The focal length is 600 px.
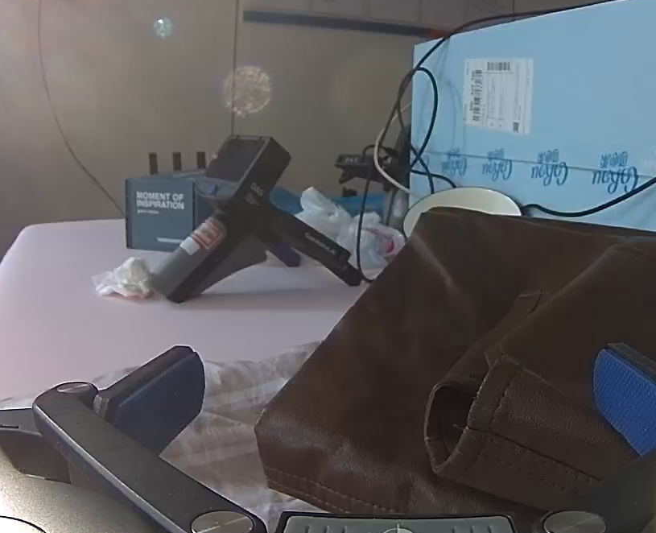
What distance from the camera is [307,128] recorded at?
7.069 feet

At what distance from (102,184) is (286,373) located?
1774mm

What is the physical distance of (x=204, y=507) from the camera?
0.232 ft

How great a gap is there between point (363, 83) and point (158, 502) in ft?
7.418

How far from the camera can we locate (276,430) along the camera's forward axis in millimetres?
207

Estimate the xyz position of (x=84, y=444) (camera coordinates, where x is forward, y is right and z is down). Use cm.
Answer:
(8.2, -3.6, 2.7)

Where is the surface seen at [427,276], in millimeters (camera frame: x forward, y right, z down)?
(283, 47, 5)

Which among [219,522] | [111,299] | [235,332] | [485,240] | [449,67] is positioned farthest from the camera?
[449,67]

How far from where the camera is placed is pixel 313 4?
207.4cm

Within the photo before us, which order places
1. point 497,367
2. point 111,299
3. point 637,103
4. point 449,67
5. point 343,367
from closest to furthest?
point 497,367
point 343,367
point 637,103
point 111,299
point 449,67

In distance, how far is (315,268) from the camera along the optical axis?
67.5cm

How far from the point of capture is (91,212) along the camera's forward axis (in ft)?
6.166

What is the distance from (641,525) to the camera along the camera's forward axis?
0.061 meters

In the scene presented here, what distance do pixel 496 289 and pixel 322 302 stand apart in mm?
296

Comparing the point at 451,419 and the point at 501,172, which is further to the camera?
the point at 501,172

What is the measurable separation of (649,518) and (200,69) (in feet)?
6.808

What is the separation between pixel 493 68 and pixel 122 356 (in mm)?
437

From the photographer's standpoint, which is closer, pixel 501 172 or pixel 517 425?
pixel 517 425

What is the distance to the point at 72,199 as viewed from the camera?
1844 mm

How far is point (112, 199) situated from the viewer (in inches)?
74.83

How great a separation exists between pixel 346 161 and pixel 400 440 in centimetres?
70.7

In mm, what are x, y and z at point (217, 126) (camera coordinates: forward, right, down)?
(2017, -386, -475)

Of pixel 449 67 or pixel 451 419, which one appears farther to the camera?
pixel 449 67
